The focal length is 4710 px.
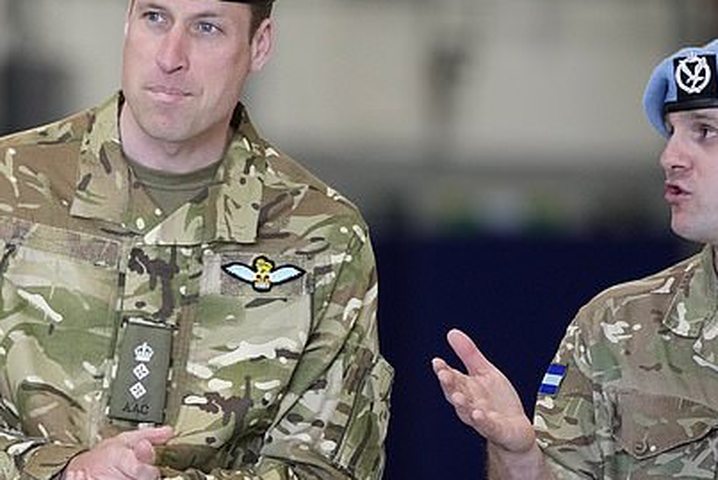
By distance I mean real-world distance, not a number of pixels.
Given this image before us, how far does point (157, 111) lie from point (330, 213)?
0.35 metres

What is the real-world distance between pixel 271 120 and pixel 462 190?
1369 millimetres

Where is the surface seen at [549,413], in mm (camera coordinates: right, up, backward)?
(276, -250, -6797)

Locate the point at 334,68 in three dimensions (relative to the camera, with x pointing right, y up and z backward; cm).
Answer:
(-11, 78, -2138)

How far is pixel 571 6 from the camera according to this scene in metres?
22.7

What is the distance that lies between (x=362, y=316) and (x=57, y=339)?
0.44m

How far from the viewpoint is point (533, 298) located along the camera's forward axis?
762 inches

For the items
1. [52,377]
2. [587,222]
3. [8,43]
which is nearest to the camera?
[52,377]

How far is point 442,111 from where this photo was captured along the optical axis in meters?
22.2

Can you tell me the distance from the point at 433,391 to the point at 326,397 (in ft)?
41.8

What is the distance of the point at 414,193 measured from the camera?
2161 centimetres

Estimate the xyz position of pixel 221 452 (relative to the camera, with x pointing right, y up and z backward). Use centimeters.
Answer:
(-19, -29, -637)

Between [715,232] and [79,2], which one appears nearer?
[715,232]

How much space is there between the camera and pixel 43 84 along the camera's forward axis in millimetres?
18157

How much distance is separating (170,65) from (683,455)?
3.14 feet

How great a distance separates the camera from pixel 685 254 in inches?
756

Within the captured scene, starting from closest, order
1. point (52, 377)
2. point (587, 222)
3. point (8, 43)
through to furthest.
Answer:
point (52, 377) < point (8, 43) < point (587, 222)

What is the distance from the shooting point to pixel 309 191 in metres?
6.65

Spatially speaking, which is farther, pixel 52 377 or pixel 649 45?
pixel 649 45

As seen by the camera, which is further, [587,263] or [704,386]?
[587,263]

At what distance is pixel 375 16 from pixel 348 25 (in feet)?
1.02

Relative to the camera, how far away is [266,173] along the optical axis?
6631 mm

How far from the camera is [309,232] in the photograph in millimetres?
6560
